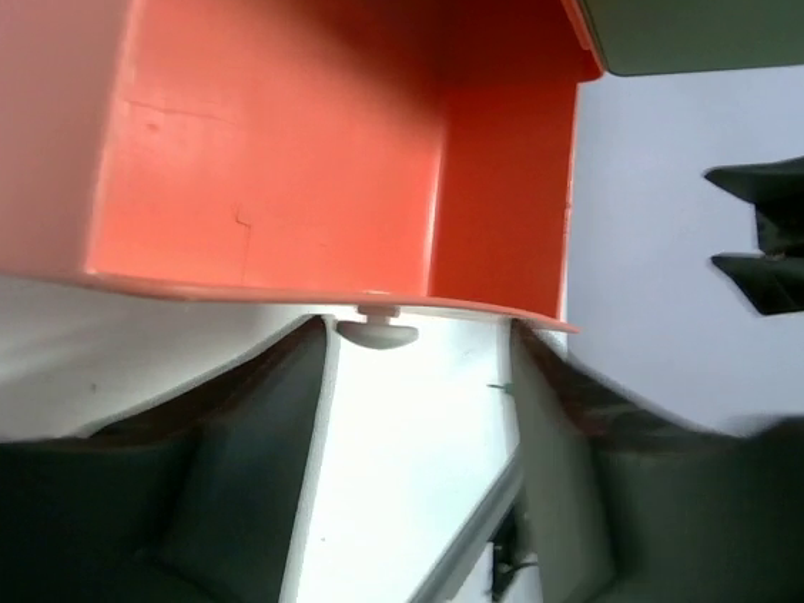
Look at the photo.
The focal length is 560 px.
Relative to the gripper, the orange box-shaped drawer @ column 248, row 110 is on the left.
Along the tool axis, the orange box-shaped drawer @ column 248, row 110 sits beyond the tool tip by 4.7 cm.
